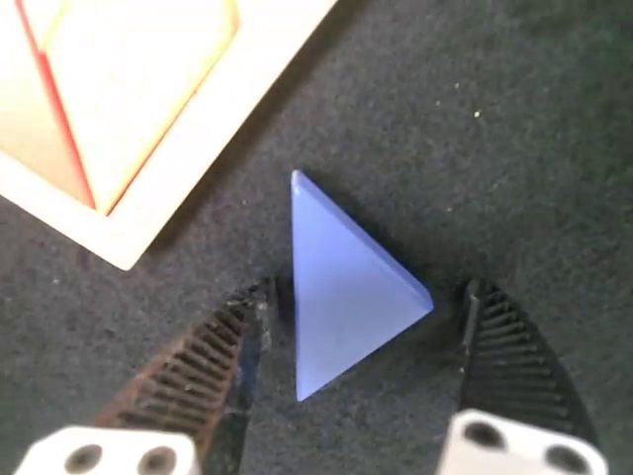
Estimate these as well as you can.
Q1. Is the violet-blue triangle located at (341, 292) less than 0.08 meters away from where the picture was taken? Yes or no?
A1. no

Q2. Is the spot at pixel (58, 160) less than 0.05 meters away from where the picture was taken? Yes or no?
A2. no

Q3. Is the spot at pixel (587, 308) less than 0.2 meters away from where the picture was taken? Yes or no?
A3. yes

